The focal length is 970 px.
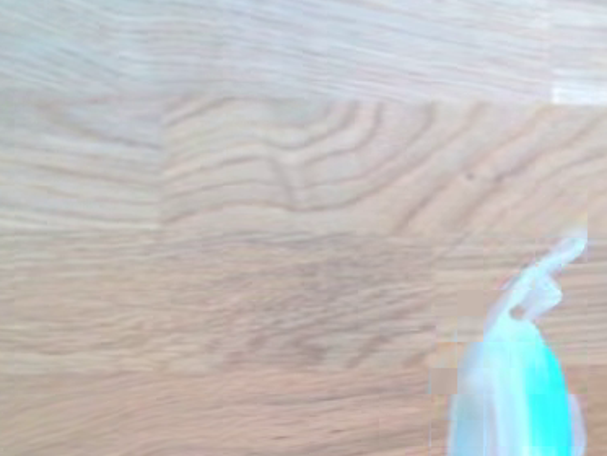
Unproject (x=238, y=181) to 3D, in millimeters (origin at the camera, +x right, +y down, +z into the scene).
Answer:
(-24, -17, 363)

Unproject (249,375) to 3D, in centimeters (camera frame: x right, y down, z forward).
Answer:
(-1.9, 5.3, 34.8)

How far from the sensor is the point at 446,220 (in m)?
0.37

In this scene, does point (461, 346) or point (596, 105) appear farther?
point (596, 105)

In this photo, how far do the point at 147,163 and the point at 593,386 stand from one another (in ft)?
0.61

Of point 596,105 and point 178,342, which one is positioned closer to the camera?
point 178,342

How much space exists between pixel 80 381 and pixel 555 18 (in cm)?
23.0

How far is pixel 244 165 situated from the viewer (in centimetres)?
36.4

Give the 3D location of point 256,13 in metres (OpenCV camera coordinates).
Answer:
(-0.018, -0.081, 0.377)

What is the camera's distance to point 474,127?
0.38 metres

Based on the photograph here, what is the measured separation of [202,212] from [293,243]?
3.5 cm

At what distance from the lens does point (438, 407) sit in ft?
1.16

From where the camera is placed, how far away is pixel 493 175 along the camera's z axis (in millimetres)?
374

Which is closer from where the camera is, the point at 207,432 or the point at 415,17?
the point at 207,432

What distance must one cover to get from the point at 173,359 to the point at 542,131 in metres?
0.17

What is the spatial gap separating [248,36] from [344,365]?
12.9cm

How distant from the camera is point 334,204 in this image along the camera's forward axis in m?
0.36

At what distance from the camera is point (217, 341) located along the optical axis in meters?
0.35

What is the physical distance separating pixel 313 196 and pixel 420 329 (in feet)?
0.21

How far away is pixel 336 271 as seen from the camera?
360mm

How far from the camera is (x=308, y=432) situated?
1.136 ft
